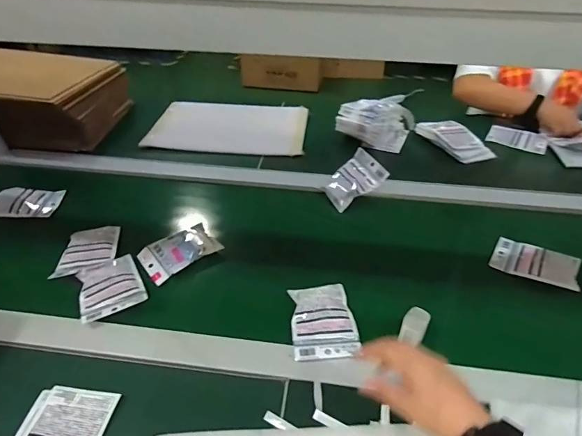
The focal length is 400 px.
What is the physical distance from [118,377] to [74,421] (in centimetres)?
13.6

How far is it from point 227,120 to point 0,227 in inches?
21.08

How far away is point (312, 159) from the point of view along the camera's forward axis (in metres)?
0.97

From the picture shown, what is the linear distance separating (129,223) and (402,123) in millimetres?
727

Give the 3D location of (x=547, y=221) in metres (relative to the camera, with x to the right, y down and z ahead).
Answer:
(0.579, 0.009, 0.887)

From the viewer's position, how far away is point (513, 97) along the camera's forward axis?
3.747ft

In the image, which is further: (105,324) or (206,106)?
(206,106)

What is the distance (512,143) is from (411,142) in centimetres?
26.3

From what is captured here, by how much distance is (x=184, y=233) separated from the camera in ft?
2.45

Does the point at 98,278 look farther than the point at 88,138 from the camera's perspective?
No

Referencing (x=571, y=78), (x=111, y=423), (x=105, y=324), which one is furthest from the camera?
(x=571, y=78)

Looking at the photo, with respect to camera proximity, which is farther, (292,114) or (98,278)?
(292,114)

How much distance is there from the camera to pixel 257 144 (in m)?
0.98

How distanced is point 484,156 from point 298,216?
51.4 centimetres

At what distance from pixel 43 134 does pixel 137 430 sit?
73.2 centimetres

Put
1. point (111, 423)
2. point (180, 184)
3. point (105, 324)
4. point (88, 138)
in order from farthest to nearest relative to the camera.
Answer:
point (88, 138) > point (180, 184) > point (105, 324) > point (111, 423)

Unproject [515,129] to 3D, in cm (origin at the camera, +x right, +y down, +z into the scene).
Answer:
(59.8, -23.5, 105.0)

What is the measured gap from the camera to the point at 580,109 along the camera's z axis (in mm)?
1180

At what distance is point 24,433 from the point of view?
1.593 feet

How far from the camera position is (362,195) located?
833 millimetres

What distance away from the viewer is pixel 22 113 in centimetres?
90.4

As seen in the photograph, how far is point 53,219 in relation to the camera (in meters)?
0.81

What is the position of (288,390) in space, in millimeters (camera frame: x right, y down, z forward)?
(-3, 229, 526)
